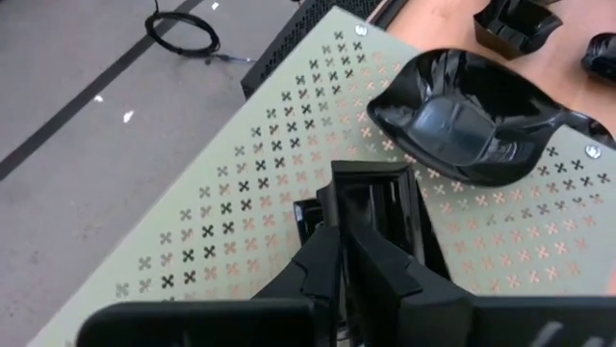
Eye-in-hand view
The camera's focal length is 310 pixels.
1. Is the square plate at column 371, row 206 nearer to the point the photo was taken from than the leaf-shaped plate at column 472, row 116?
[1] No
[2] Yes
2
2. I want to know how far pixel column 474, row 101 is from the camera.
[1] 0.29 m
[2] 0.18 m
2
3. Give the depth of pixel column 601, row 315 relative to the camera.
[1] 0.07 m
[2] 0.04 m
2
4. Tell me how far it is between the square plate at column 371, row 206 and pixel column 125, row 124.
[1] 1.46 m
[2] 0.84 m
1
5. the depth at pixel column 5, row 184?
[1] 3.68 m
[2] 1.76 m
[3] 1.22 m
[4] 2.54 m
3
